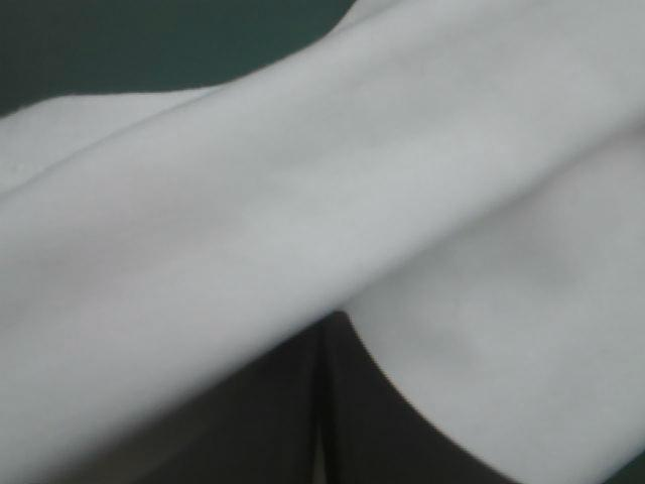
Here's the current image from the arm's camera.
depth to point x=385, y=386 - 0.084 m
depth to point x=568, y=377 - 0.141 m
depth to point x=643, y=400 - 0.141 m
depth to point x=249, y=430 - 0.071 m
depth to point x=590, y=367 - 0.143 m
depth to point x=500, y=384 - 0.138 m
